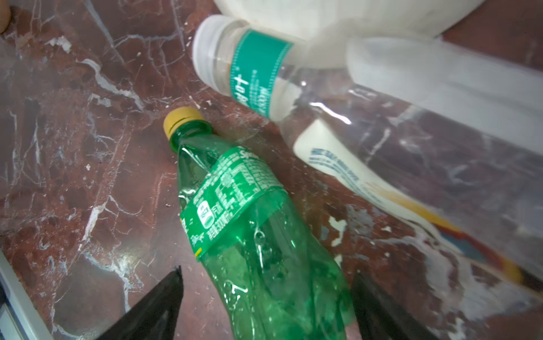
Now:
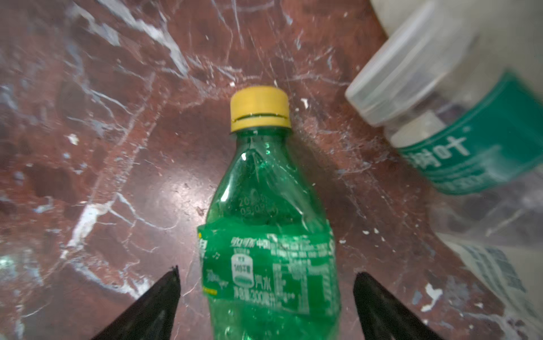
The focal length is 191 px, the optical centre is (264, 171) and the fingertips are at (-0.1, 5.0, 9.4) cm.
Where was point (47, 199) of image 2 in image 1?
[73, 210]
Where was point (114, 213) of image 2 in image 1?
[107, 210]
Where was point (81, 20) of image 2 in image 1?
[94, 99]
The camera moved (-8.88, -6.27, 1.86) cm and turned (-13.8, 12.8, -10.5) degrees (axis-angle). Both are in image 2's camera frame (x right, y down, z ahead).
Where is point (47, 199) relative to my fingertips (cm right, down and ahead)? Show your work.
Same point in image 1: (73, 210)
Lens distortion: small
Corrected for the turn = (73, 210) rotated by (13.8, -12.8, 10.5) degrees = (-41, 117)
Disparity in x = -41 - 47 = -88 px
Pixels from centre = -41 - 264 = -305 px
Depth = (focal length * move right - pixels from centre * move ahead) / disparity = (191 * (-8.88) - (-305) * 1.86) / (-88) = (-1696.08 - (-567.3)) / (-88) = -1128.78 / (-88) = 12.8 cm
Right of the camera ≈ -14.6 cm
Down from the camera ≈ 1.7 cm
From the fingertips = (right, down, depth) - fingertips = (-14.6, 1.7, 12.8) - (-0.1, 5.0, 9.4) = (-14.5, -3.3, 3.4) cm
Is that point where the fingertips would close? no
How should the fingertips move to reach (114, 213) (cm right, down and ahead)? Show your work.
Same point in image 1: (107, 210)
Lens distortion: small
Corrected for the turn = (107, 210) rotated by (13.8, -12.8, 10.5) degrees = (17, 126)
Disparity in x = 17 - 114 = -97 px
Pixels from centre = 17 - 264 = -247 px
Depth = (focal length * move right - pixels from centre * move ahead) / disparity = (191 * (-8.88) - (-247) * 1.86) / (-97) = (-1696.08 - (-459.42)) / (-97) = -1236.66 / (-97) = 12.7 cm
Right of the camera ≈ -9.9 cm
Down from the camera ≈ 2.6 cm
From the fingertips = (right, down, depth) - fingertips = (-9.9, 2.6, 12.7) - (-0.1, 5.0, 9.4) = (-9.8, -2.4, 3.3) cm
Is that point where the fingertips would close? no
